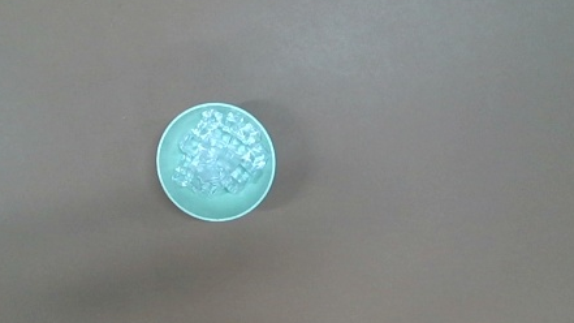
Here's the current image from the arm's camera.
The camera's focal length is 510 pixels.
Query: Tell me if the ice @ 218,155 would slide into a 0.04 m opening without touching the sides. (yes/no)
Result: No
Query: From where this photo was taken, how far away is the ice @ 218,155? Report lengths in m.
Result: Around 0.591 m.
